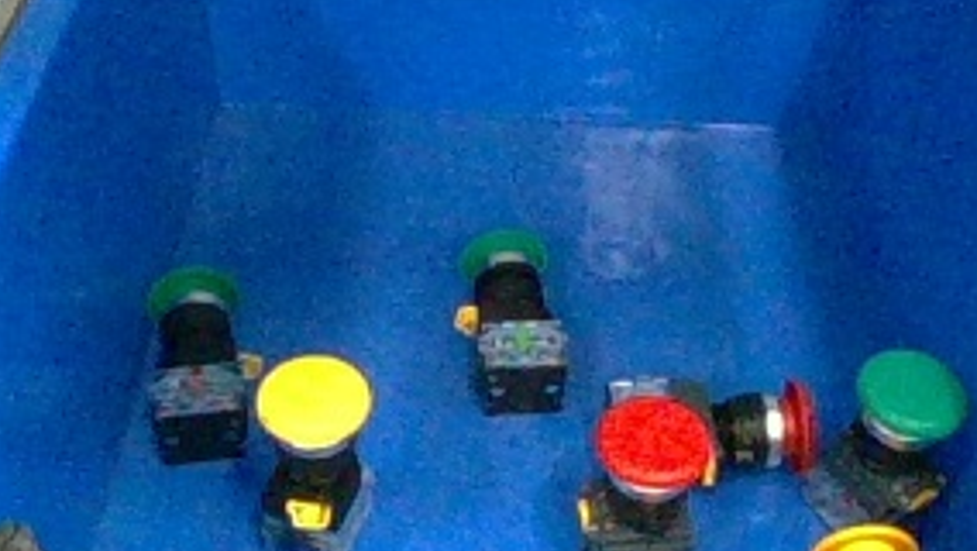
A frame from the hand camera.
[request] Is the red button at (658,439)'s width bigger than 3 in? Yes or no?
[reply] no
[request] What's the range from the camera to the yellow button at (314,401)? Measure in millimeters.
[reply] 474 mm
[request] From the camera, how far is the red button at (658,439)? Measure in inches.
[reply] 18.4 in
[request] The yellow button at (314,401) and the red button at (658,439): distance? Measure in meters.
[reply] 0.118 m
